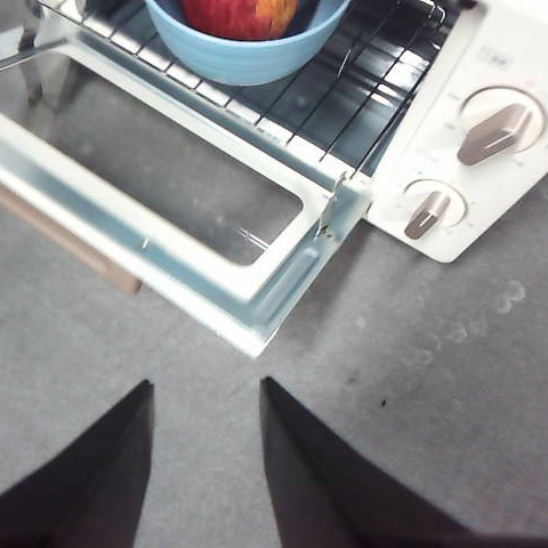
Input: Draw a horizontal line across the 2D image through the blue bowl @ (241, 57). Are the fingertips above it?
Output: no
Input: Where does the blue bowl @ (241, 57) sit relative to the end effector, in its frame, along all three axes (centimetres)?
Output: right: 1.8, then up: 7.9, then forward: 18.3
